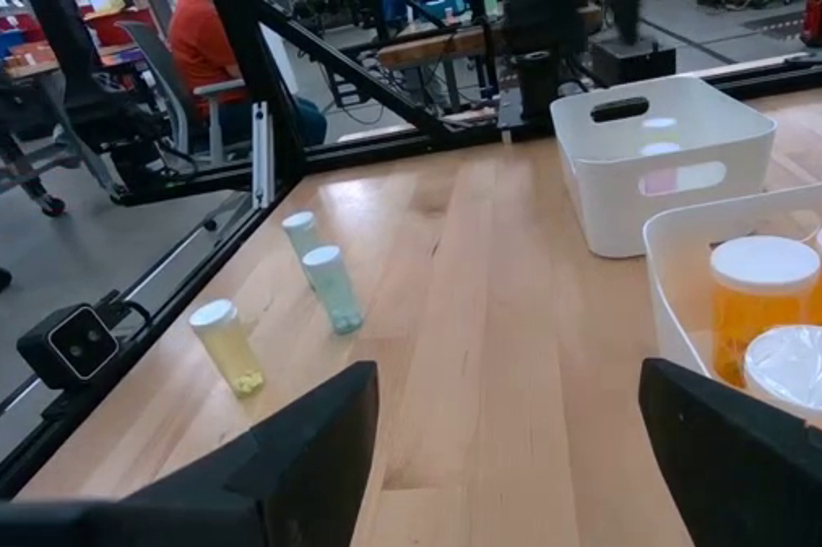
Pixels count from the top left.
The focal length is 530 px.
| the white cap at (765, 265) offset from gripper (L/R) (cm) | right 12.6 |
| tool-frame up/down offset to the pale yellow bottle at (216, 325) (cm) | down 7.4 |
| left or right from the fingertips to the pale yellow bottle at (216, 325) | left |
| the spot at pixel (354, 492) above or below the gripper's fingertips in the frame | below |
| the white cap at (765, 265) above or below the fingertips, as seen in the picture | above |
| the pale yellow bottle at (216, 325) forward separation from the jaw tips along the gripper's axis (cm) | 19.6 |
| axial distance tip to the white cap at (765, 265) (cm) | 13.6 |
